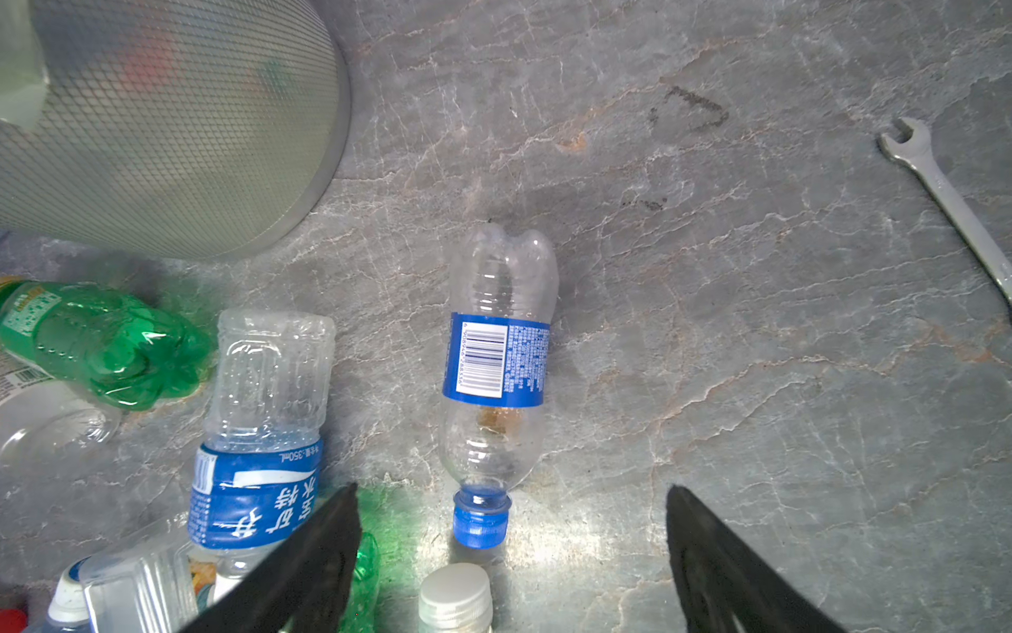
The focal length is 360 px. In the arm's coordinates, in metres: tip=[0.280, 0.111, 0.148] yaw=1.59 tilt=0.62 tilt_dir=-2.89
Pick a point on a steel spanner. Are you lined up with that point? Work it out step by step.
Steel spanner: pixel (912, 152)
Where the gripper would land if it went straight down: (539, 427)
Gap right in the image ≈ 0.221 m
Gap up in the image ≈ 0.149 m
Image right, in the arm's axes = (cos(yaw), sin(yaw)) = (cos(1.59), sin(1.59)) = (-0.019, 1.000)
Image up, in the arm's axes = (-sin(yaw), cos(yaw)) = (-1.000, -0.019)
Move = gap right · image right + gap up · image up = 0.221 · (-0.019, 1.000) + 0.149 · (-1.000, -0.019) = (-0.153, 0.218) m
New position = tip + move = (0.280, 0.111) + (-0.153, 0.218) = (0.127, 0.329) m
Distance to move = √((-0.153)² + 0.218²) = 0.266 m
Lined up (within 0.02 m)? 0.266 ≥ 0.02, so no
